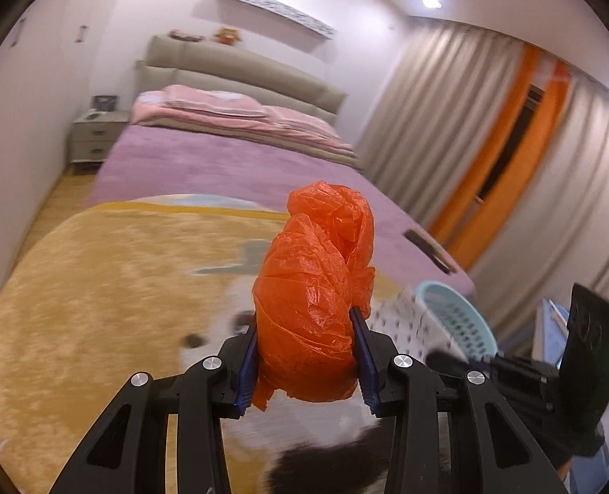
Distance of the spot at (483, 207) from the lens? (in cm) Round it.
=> I'd estimate 157 cm.
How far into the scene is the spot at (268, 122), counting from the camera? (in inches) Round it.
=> It's about 59 in away.
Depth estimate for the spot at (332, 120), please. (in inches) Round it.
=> The depth is 90 in.
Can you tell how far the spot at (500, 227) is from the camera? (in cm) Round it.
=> About 145 cm.
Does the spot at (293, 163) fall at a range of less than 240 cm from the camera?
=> yes
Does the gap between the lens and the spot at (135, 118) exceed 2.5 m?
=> no
